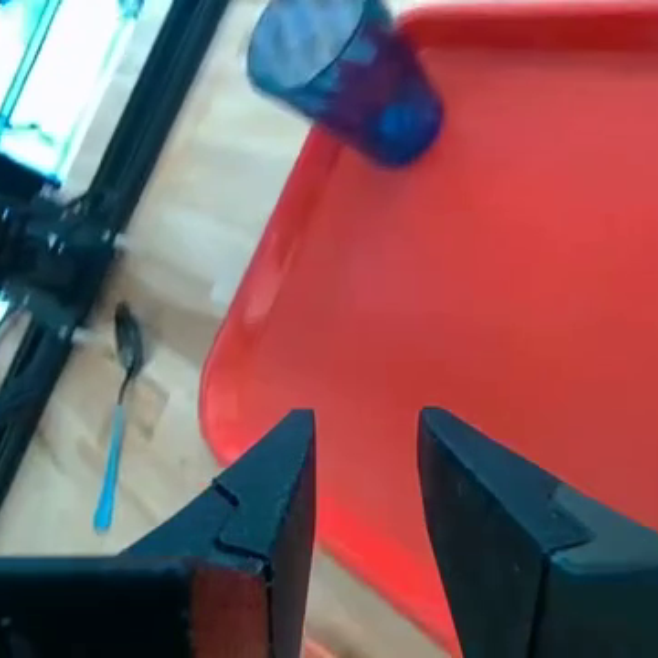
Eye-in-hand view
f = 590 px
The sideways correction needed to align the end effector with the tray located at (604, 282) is 5.6 in to the right.
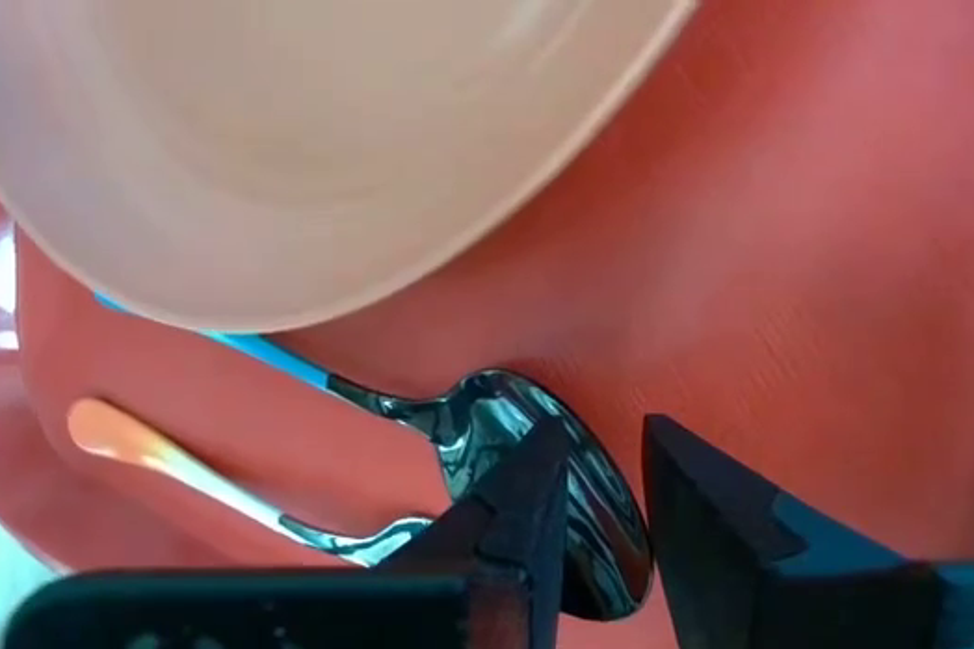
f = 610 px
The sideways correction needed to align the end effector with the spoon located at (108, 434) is 6.5 in to the left.
